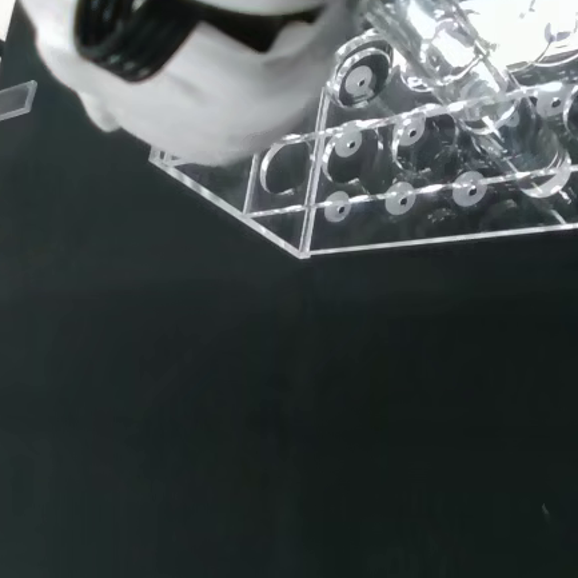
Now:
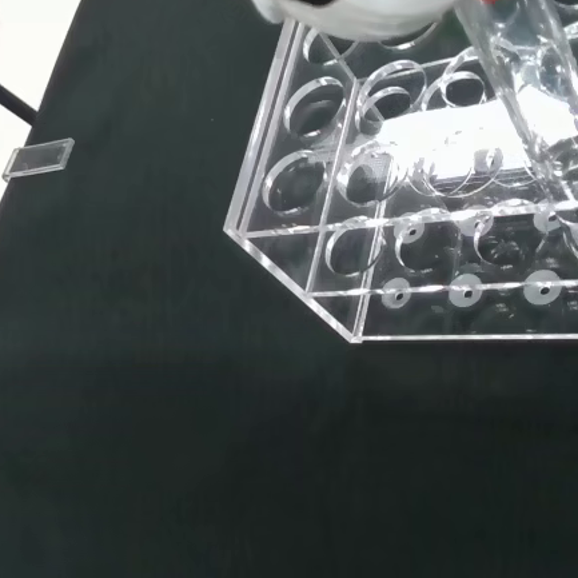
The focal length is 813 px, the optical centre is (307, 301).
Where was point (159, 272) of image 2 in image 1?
[122, 206]
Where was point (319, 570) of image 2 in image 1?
[278, 471]
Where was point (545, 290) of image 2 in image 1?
[473, 191]
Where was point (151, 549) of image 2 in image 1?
[131, 465]
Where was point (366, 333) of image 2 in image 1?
[313, 247]
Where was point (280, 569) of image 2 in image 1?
[245, 473]
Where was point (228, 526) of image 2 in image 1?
[197, 439]
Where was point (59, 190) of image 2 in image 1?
[26, 133]
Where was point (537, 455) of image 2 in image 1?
[467, 349]
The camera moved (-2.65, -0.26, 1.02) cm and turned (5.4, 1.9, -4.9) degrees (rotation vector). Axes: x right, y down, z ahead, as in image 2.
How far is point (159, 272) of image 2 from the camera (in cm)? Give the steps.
Same point in image 1: (122, 206)
Lens distortion: small
Corrected for the turn = (122, 206) rotated by (-5.4, -1.9, 4.9) degrees = (100, 266)
Shift in x = 100 − 159 = -59 px
Pixels from centre = 100 − 307 = -207 px
Depth = (focal length × move right − pixels from centre × move ahead) ÷ shift = (813 × (-2.65) − (-207) × 1.02) ÷ (-59) = (-2154.45 − (-211.14)) ÷ (-59) = -1943.31 ÷ (-59) = 32.9 cm
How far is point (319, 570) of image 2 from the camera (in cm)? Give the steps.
Same point in image 1: (278, 471)
Lens distortion: small
Corrected for the turn = (278, 471) rotated by (-5.4, -1.9, 4.9) degrees = (232, 549)
Shift in x = 232 − 319 = -87 px
Pixels from centre = 232 − 307 = -75 px
Depth = (focal length × move right − pixels from centre × move ahead) ÷ shift = (813 × (-2.65) − (-75) × 1.02) ÷ (-87) = (-2154.45 − (-76.5)) ÷ (-87) = -2077.95 ÷ (-87) = 23.9 cm
